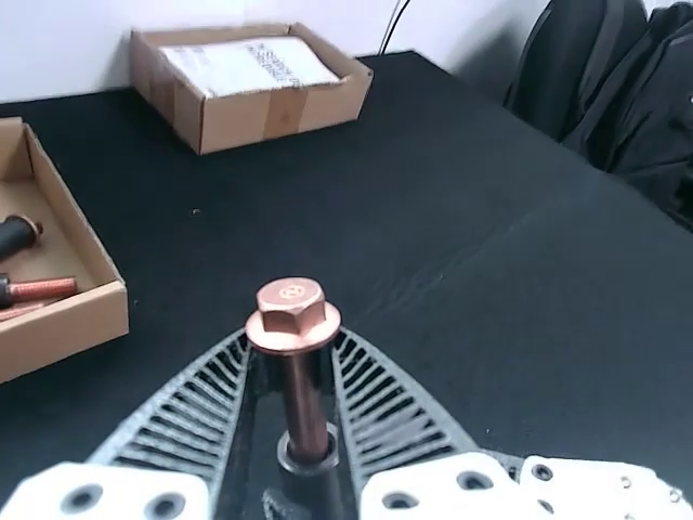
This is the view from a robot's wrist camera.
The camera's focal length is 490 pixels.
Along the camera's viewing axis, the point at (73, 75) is 40.1 cm out.
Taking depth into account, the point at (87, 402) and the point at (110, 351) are 2.9 cm apart.
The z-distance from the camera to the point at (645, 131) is 79.3 cm.
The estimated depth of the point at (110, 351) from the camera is 25.4 cm.
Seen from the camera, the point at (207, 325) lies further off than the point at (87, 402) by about 4.6 cm.
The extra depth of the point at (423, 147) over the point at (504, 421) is 20.5 cm.
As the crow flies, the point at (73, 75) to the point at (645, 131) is 81.5 cm.
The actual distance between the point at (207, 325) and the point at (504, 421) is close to 17.6 cm.
